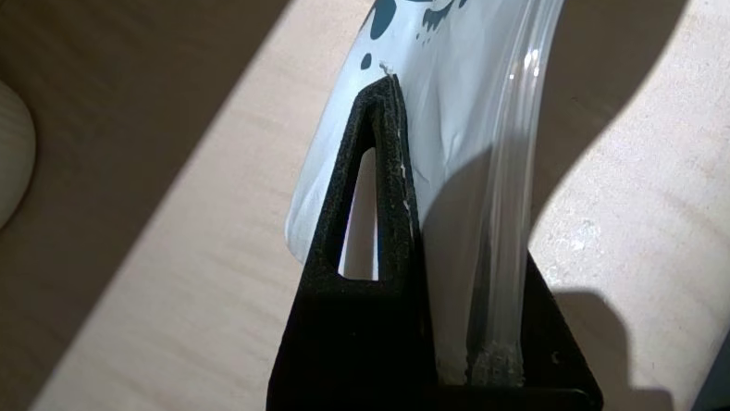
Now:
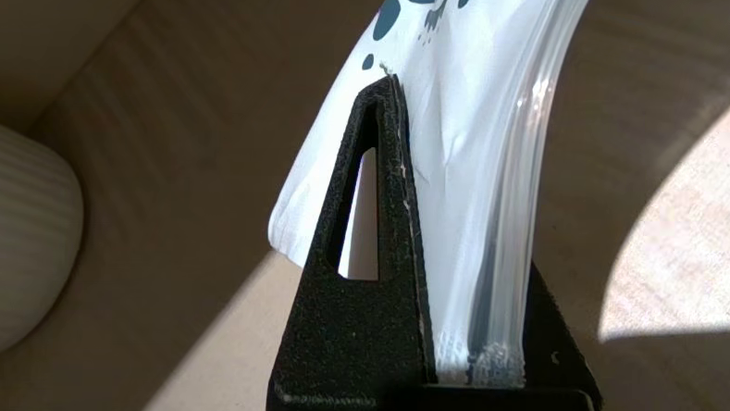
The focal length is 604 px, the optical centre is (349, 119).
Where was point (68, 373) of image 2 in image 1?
[48, 249]
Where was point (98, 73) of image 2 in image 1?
[18, 7]
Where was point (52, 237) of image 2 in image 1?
[14, 141]
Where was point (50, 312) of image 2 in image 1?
[18, 208]
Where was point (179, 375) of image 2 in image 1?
[152, 226]
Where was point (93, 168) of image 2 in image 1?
[33, 86]
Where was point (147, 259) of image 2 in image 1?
[104, 149]
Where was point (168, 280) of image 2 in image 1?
[127, 160]
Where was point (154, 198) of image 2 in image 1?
[100, 101]
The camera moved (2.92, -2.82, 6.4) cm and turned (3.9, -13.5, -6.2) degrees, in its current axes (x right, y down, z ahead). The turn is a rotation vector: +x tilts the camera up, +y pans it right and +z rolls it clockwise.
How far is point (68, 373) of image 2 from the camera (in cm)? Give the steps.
In image 1: (48, 249)
Lens distortion: small
Corrected for the turn = (48, 249) rotated by (-3.9, 13.5, 6.2) degrees = (193, 256)
Disparity in x = 193 - 68 = 125 px
Pixels from centre = 193 - 349 = -156 px
Depth = (focal length · move right - pixels from centre · move ahead) / disparity = (604 · 2.92 - (-156) · 6.4) / 125 = (1763.68 - (-998.4)) / 125 = 2762.08 / 125 = 22.1 cm
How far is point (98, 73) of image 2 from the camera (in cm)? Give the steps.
In image 1: (18, 7)
Lens distortion: small
Corrected for the turn = (18, 7) rotated by (-3.9, 13.5, 6.2) degrees = (197, 33)
Disparity in x = 197 - 98 = 99 px
Pixels from centre = 197 - 349 = -152 px
Depth = (focal length · move right - pixels from centre · move ahead) / disparity = (604 · 2.92 - (-152) · 6.4) / 99 = (1763.68 - (-972.8)) / 99 = 2736.48 / 99 = 27.6 cm
